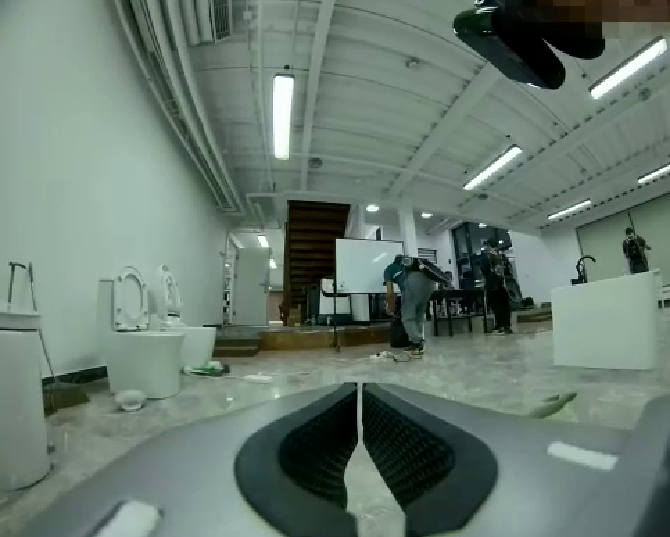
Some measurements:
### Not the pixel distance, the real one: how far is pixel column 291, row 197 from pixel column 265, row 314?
About 275.6 cm.

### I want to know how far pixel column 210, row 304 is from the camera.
About 346.6 cm.

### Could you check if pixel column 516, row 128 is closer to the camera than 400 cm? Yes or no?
Yes.

